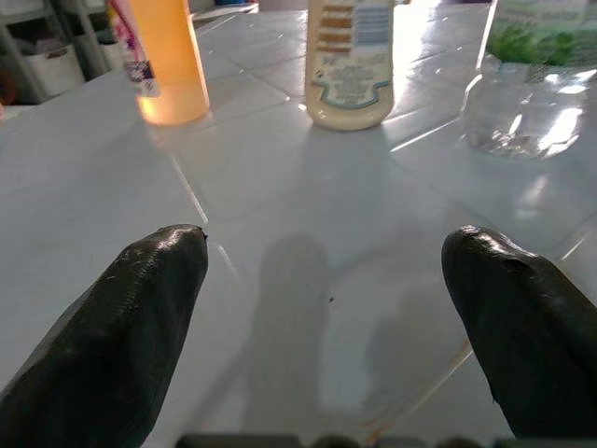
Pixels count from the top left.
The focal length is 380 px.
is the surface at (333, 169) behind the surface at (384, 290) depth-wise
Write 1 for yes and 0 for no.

1

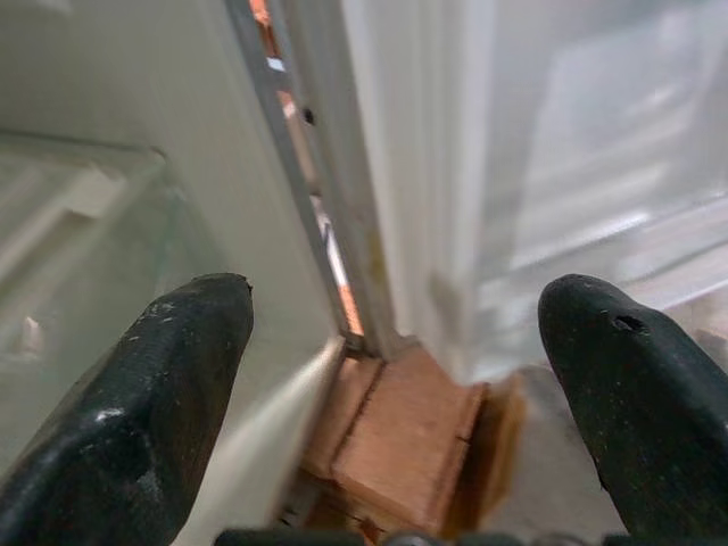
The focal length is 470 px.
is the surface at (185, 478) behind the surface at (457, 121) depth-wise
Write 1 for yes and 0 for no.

0

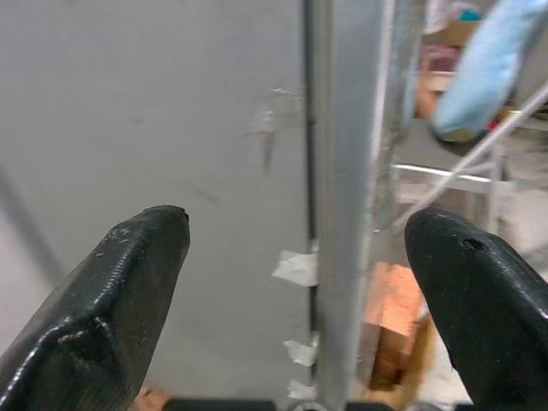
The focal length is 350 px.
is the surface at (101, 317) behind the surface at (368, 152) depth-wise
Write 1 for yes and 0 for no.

0

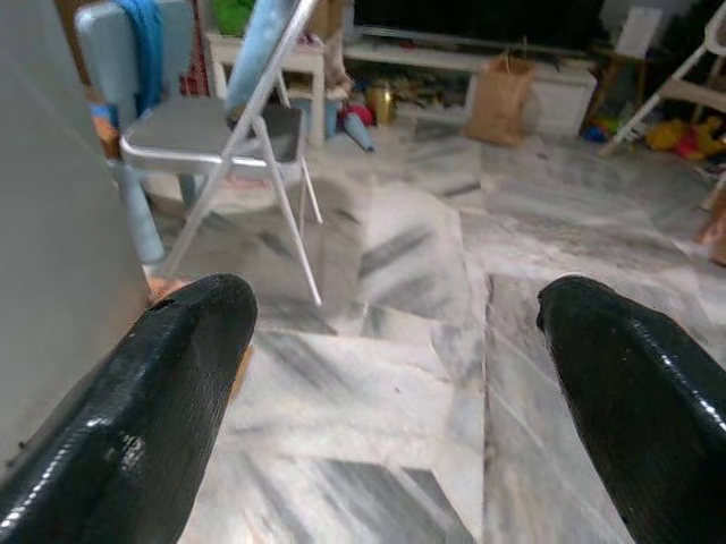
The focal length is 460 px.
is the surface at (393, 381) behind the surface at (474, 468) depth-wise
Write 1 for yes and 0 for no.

1

